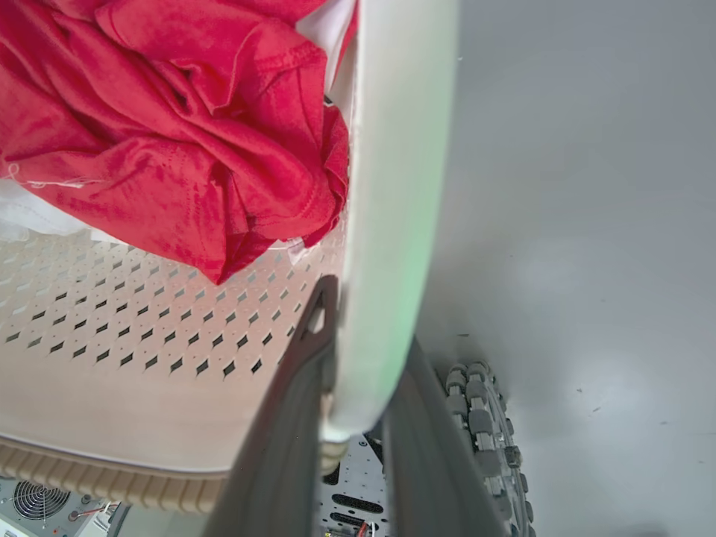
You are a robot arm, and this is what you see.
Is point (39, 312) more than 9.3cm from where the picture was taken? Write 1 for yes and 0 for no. 1
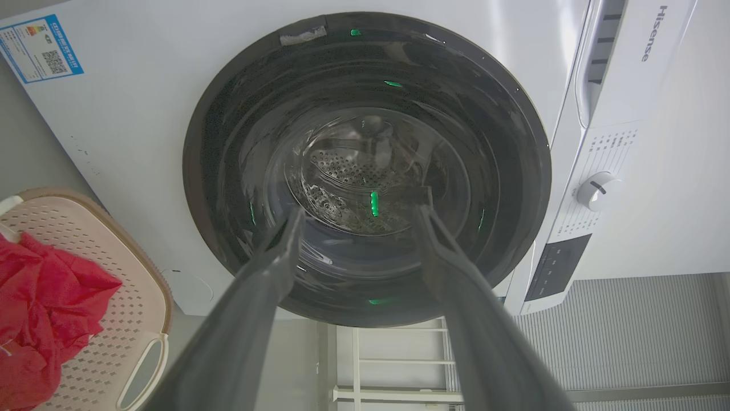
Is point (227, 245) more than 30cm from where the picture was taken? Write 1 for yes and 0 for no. 1
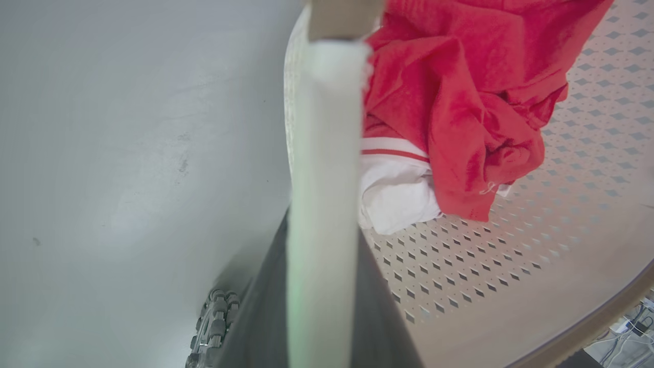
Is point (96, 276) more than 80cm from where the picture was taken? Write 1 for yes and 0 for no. 0
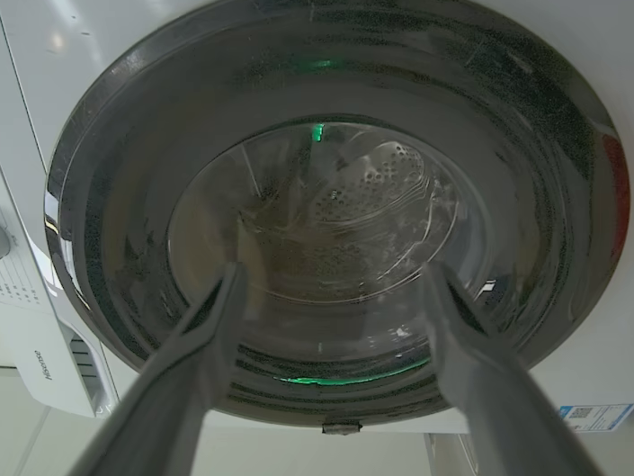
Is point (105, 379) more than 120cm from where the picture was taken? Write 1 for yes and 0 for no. 0
